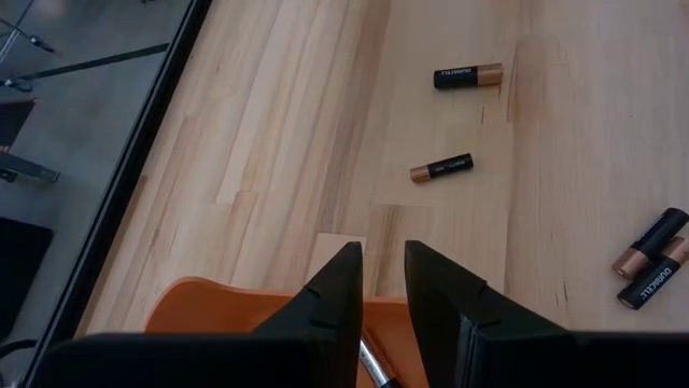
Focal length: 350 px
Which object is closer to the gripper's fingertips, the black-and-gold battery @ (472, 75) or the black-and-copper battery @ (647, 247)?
black-and-copper battery

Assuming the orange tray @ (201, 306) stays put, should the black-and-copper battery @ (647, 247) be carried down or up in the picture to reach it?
down

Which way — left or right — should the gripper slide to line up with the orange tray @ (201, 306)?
left

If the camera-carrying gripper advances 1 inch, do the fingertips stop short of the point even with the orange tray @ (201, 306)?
yes

